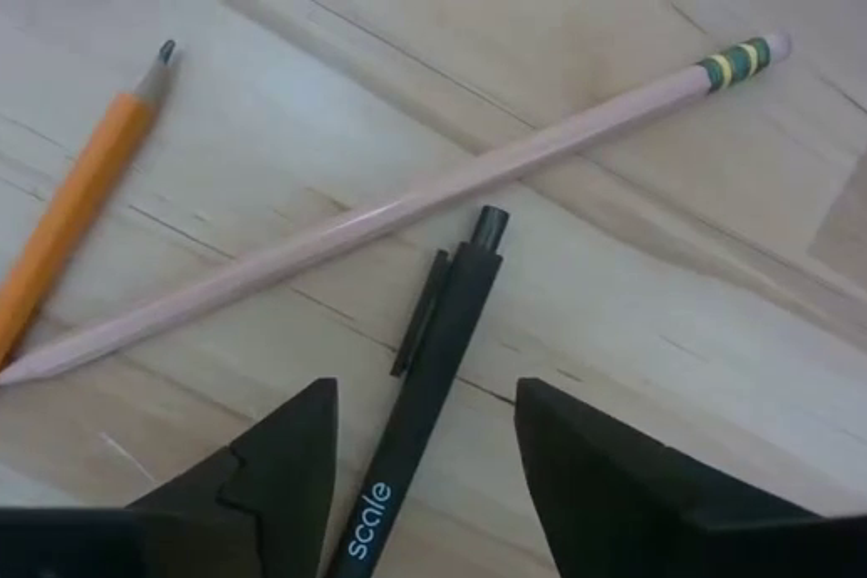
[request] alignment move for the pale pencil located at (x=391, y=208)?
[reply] 0.007 meters to the left and 0.034 meters up
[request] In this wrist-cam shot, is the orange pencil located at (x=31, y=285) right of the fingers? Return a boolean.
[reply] false
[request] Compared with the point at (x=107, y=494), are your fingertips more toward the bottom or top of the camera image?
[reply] top
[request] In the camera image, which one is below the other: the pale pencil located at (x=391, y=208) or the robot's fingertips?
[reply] the robot's fingertips
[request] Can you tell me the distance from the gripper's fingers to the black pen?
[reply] ~0.010 meters
